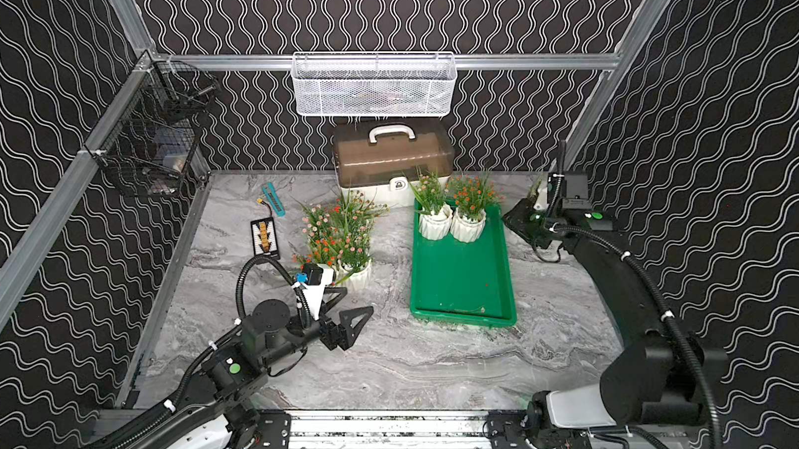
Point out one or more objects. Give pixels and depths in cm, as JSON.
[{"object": "brown lidded storage box", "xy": [381, 158], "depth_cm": 96.8}, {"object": "teal handled tool", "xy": [279, 206], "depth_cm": 112.9}, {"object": "black picture card", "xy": [266, 248], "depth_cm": 102.3}]
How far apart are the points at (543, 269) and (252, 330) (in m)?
0.812
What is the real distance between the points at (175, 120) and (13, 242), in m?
0.468
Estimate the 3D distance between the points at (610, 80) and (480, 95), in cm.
32.3
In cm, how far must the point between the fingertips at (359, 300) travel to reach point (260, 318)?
21.9
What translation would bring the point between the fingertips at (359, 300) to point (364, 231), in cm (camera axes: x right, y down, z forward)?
1.0, -12.3, 18.3
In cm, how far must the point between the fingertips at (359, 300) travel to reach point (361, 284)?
22.6
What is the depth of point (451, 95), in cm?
92.0
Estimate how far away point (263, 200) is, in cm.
114.5
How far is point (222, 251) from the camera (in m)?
1.037
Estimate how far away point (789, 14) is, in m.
0.573
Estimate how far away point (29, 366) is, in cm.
60.9
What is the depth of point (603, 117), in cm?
104.4
